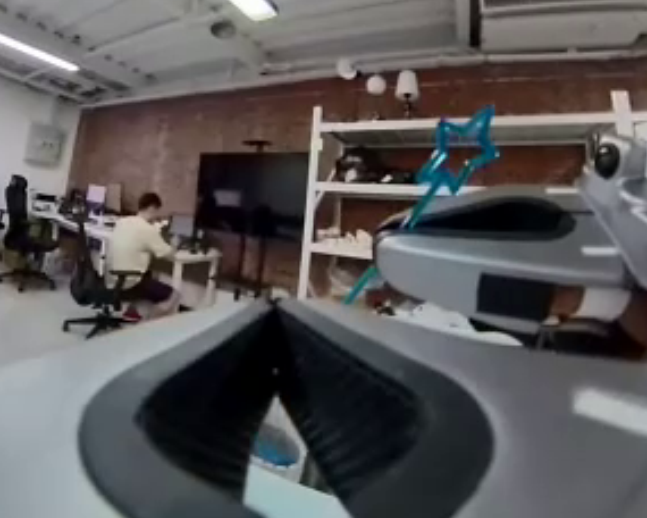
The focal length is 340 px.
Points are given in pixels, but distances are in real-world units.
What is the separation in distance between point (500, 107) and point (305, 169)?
63.88 inches

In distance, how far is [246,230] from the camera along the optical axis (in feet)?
9.336

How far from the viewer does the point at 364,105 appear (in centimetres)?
279.8

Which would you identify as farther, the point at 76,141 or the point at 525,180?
the point at 76,141

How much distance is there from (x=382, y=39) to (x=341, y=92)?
2.044 feet

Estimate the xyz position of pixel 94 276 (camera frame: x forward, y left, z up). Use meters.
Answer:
(2.361, 1.727, -0.234)

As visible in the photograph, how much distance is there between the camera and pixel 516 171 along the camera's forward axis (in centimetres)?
242.6

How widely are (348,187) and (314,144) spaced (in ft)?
1.317

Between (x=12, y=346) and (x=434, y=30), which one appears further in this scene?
(x=434, y=30)

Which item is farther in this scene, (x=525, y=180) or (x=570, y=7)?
(x=525, y=180)

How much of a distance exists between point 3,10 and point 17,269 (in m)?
2.905

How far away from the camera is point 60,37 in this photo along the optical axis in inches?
97.67

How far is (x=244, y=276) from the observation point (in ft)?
10.262

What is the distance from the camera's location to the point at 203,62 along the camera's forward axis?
325.6 cm

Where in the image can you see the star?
[457,162]

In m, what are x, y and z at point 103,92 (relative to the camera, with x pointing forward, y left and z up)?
(3.960, 3.261, 2.293)

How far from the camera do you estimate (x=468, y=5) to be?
182.2cm

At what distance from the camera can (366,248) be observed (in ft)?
7.670
